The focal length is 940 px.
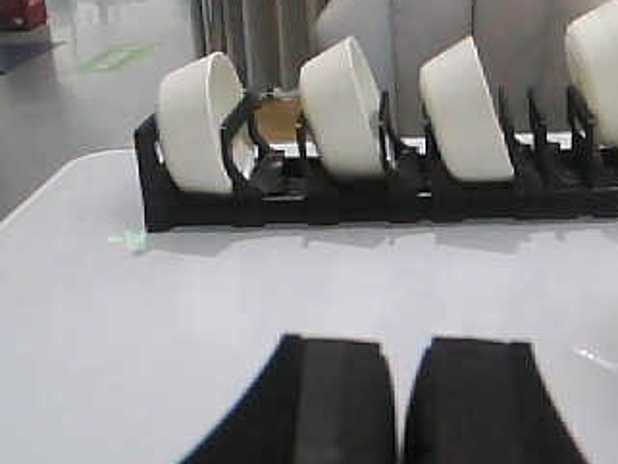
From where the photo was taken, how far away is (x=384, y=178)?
71.8 cm

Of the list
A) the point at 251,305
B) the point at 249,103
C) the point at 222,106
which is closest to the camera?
the point at 251,305

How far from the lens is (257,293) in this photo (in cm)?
62.1

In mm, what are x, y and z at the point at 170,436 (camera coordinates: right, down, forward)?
(-67, 100, 479)

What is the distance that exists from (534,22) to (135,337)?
106.3cm

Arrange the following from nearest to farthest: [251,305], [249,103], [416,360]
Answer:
[416,360] → [251,305] → [249,103]

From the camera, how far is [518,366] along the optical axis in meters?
0.11

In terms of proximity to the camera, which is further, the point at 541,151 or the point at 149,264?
the point at 541,151

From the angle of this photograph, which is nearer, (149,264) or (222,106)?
(149,264)

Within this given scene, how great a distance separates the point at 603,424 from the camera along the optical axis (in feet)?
1.48

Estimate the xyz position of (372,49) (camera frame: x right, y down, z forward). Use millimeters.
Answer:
(101, -292, 1496)

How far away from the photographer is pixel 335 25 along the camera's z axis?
146.3cm

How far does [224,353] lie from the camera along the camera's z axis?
553 mm

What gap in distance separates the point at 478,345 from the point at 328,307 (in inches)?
18.93

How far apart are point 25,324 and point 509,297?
11.80 inches

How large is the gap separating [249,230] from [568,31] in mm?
286

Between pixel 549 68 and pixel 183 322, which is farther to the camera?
pixel 549 68

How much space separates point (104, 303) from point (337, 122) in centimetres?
21.0

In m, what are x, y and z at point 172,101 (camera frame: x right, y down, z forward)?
(-0.101, -0.098, 0.715)

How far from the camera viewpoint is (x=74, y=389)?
1.735 ft

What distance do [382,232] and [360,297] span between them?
0.352ft

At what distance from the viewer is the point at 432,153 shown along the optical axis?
0.71m

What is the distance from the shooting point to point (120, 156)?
925 millimetres
